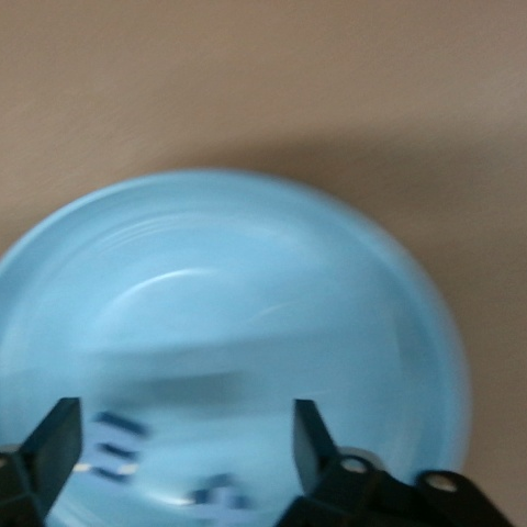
sideways and vertical correction to aim the gripper at the blue plate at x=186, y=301 (centimetres)?
Left: 0.1 cm, then up: 4.7 cm
What is the forward (approach-axis) distance from the jaw tips to the blue plate (centimetres)?
1.8 cm
